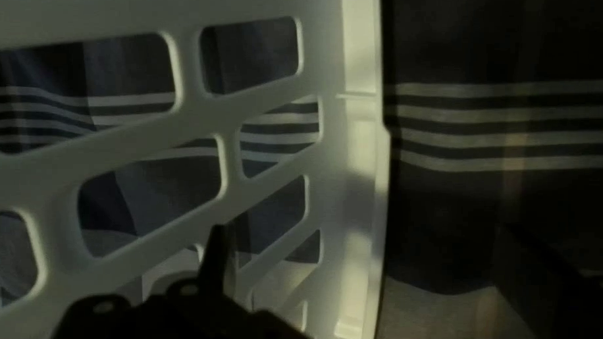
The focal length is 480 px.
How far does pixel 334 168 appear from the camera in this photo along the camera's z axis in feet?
0.791

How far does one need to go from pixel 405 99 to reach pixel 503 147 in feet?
0.159

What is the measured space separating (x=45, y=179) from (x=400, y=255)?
0.191 m

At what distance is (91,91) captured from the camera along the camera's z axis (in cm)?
26.5

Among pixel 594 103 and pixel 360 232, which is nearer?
pixel 594 103

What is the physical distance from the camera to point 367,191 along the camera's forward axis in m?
0.250

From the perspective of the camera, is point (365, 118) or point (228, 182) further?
point (365, 118)

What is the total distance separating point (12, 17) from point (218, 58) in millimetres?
152

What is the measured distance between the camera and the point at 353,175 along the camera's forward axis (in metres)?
0.250

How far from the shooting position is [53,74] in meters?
0.271

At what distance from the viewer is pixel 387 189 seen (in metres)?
0.245

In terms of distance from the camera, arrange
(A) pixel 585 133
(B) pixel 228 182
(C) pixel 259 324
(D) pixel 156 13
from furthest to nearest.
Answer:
(A) pixel 585 133 → (B) pixel 228 182 → (D) pixel 156 13 → (C) pixel 259 324

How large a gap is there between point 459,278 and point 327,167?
0.091m

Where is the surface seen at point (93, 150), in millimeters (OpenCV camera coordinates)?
(-53, -5, 120)

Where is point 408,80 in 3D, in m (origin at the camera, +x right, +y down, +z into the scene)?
(0.049, -0.041, 0.226)

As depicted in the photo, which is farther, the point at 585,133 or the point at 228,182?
the point at 585,133

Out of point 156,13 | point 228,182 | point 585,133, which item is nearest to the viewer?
point 156,13

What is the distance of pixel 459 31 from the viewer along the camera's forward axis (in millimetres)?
213

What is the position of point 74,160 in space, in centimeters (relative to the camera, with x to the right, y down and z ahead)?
(-5.6, -0.2, 11.6)

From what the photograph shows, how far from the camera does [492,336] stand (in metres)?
0.256

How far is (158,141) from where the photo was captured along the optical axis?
5.42 inches

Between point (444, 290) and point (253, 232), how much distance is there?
109 mm

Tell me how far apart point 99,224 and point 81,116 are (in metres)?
0.081
